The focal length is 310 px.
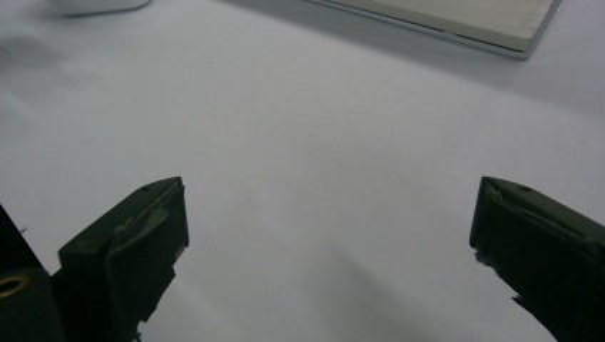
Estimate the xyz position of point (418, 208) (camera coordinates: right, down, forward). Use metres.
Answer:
(0.061, 0.020, 0.161)

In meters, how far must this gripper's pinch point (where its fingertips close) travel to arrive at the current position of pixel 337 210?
0.06

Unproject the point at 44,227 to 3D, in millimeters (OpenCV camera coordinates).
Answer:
(-144, 32, 173)

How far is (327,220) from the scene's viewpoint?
162 mm

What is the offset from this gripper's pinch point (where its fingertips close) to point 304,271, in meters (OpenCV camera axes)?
(-0.008, 0.041, 0.034)

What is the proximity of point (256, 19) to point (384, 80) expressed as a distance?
15.5 cm

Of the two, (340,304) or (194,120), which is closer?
(340,304)

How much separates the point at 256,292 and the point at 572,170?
0.589 feet

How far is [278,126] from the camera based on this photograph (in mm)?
209

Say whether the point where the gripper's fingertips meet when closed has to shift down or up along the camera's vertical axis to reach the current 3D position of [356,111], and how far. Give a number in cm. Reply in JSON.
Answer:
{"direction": "up", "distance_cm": 4.7}

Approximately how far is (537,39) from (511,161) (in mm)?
118

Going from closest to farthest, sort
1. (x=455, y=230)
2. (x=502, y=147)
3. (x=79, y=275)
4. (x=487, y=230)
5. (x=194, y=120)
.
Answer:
(x=79, y=275), (x=487, y=230), (x=455, y=230), (x=502, y=147), (x=194, y=120)

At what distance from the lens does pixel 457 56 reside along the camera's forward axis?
0.785ft

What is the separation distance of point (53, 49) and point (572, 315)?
40.7cm

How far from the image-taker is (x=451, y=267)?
0.465 ft

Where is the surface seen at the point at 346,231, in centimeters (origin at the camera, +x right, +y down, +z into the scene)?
(2.2, 3.1, 15.7)

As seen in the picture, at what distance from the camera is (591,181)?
0.531 ft

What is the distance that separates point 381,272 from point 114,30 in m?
0.34

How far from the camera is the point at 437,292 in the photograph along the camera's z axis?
0.14m

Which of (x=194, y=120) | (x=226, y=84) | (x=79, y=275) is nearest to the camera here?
(x=79, y=275)

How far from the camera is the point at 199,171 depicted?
0.622 feet

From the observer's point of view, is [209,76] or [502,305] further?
[209,76]

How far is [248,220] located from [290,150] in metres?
0.05

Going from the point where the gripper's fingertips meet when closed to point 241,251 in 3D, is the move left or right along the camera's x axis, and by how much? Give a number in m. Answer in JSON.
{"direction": "left", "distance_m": 0.039}

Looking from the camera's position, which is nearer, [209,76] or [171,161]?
[171,161]

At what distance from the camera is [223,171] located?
0.618 feet

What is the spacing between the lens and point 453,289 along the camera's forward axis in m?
0.14
